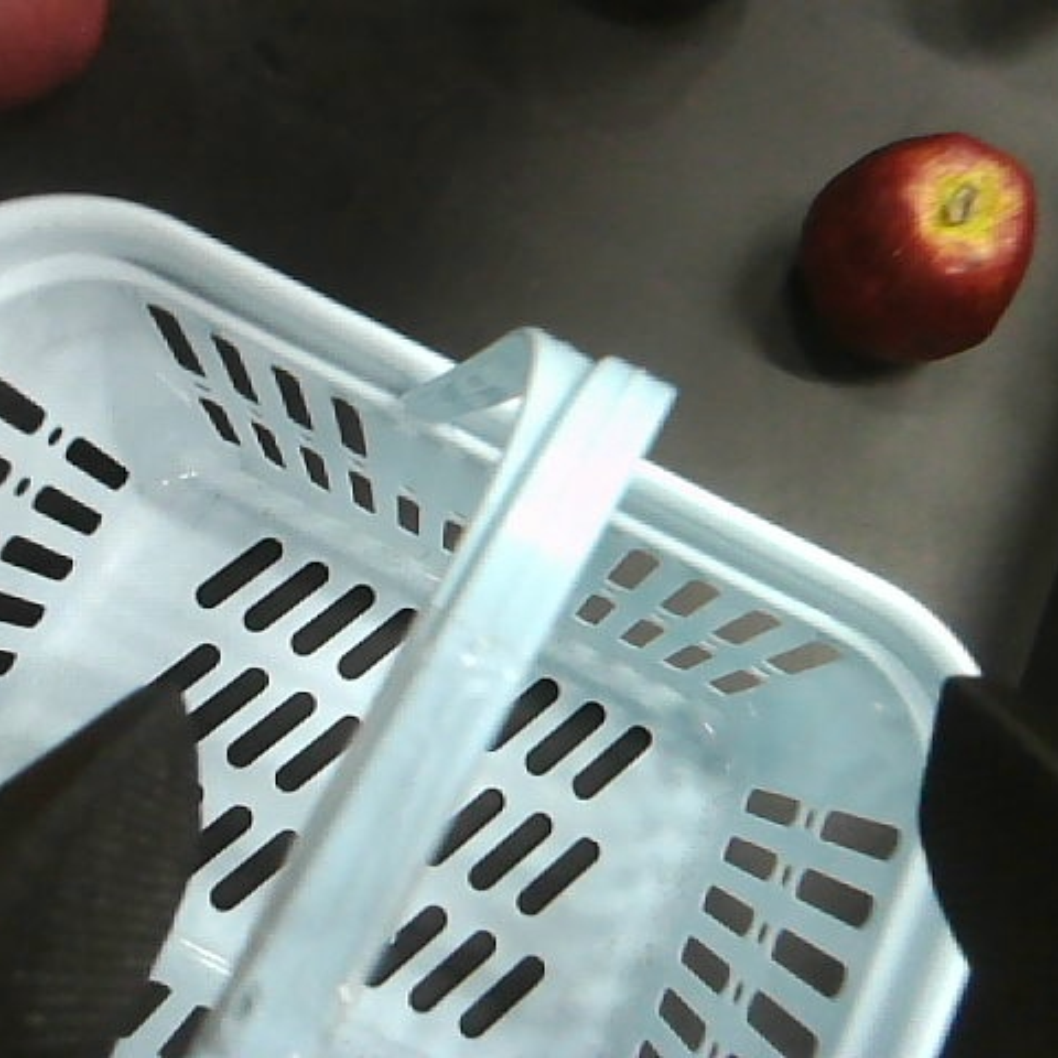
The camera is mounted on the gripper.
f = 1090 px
The true width of the dark red apple is 7.6 centimeters.
From where the picture was taken, the dark red apple is about 34.8 centimeters away.
Of the black counter and the pale blue basket, the one nearer the lens is the pale blue basket.
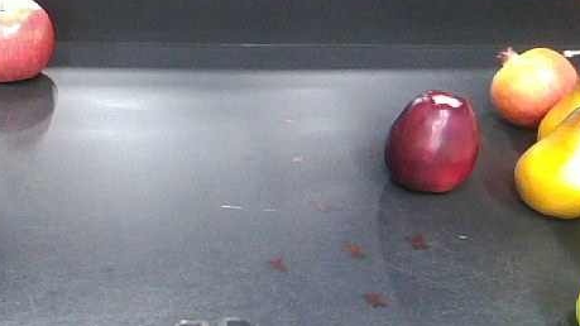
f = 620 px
The true width of the dark-red apple at 432,139 is 7.5 centimeters.
From where the picture was taken, the black tray is about 49.2 centimeters away.
Of the dark-red apple at 432,139 and the red apple at 5,37, the one nearer the lens is the dark-red apple.
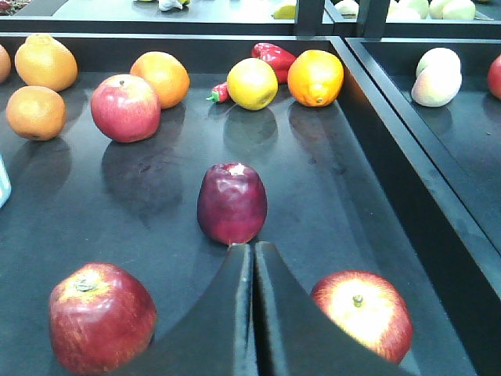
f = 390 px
From where the picture was taken, the pink-red apple at 125,108 is about 52.9 centimeters away.
Of the red apple at 102,317 and the lemon, the one nearer the lens is the red apple.
